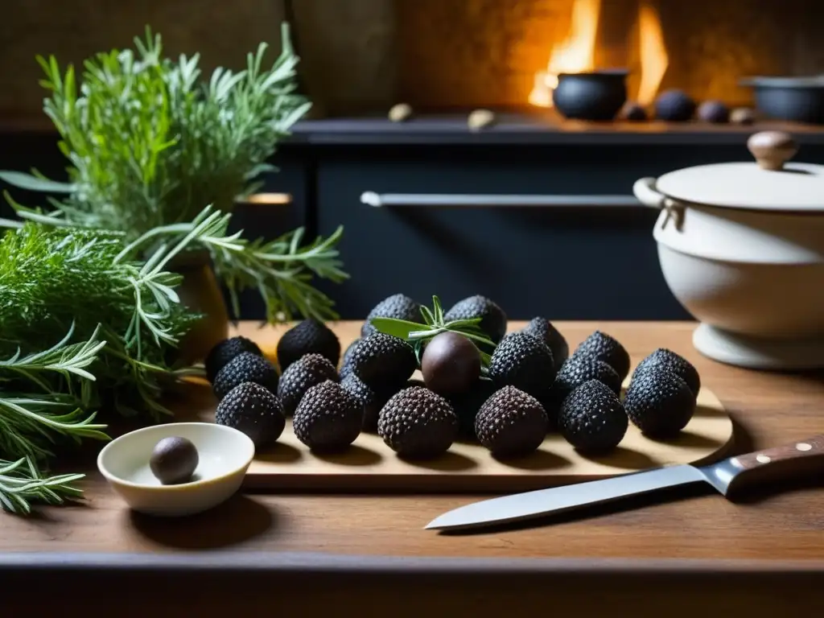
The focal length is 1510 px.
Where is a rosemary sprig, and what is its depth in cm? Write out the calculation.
Position in the image: (435, 329)
Edges: (369, 320), (494, 344)
Size in pixels = √((494 - 369)² + (344 - 320)²) = 127 px
True size ≈ 8.0 cm
Distance from the camera = focal length × true size / size in pixels = 1510 × 8.0 / 127 = 95.1 cm
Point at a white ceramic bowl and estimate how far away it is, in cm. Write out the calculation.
Position in the image: (181, 496)
Edges: (102, 474), (250, 460)
Size in pixels = √((250 - 102)² + (474 - 460)²) = 149 px
True size ≈ 8.4 cm
Distance from the camera = focal length × true size / size in pixels = 1510 × 8.4 / 149 = 85.1 cm
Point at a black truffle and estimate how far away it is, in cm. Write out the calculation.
Position in the image: (418, 422)
Edges: (378, 417), (457, 430)
Size in pixels = √((457 - 378)² + (430 - 417)²) = 80 px
True size ≈ 4.7 cm
Distance from the camera = focal length × true size / size in pixels = 1510 × 4.7 / 80 = 88.7 cm
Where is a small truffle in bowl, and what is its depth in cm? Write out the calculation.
Position in the image: (174, 459)
Edges: (158, 479), (190, 440)
Size in pixels = √((190 - 158)² + (479 - 440)²) = 50 px
True size ≈ 2.8 cm
Distance from the camera = focal length × true size / size in pixels = 1510 × 2.8 / 50 = 84.6 cm
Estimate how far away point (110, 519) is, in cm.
82.7
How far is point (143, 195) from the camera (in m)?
1.081
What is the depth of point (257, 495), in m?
0.862
